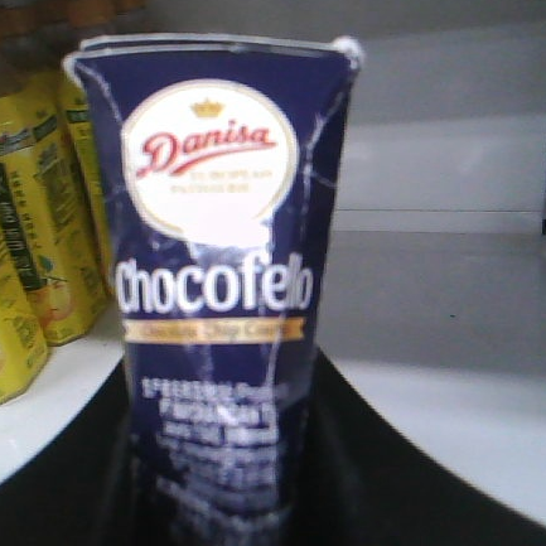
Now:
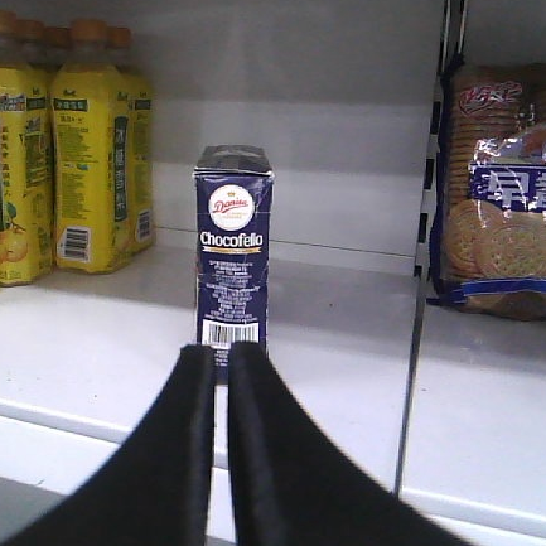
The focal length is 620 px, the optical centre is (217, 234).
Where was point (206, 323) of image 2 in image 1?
hidden
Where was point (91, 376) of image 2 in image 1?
hidden
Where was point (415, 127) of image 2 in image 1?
[538, 52]
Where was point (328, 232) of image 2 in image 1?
[426, 194]
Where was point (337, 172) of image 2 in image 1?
[431, 120]
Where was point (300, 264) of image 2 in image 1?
[395, 235]
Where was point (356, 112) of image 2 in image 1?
[450, 42]
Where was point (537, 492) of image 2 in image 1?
out of view
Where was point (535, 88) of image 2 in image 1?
out of view
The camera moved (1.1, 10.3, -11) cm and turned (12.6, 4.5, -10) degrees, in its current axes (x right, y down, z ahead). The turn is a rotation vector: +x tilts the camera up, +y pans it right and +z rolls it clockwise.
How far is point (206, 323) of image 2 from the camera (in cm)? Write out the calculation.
Match in image 1: hidden, so can't triangulate
Depth ≈ 33.8 cm
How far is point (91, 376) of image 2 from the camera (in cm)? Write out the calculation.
Match in image 1: hidden, so can't triangulate
Depth ≈ 35.8 cm
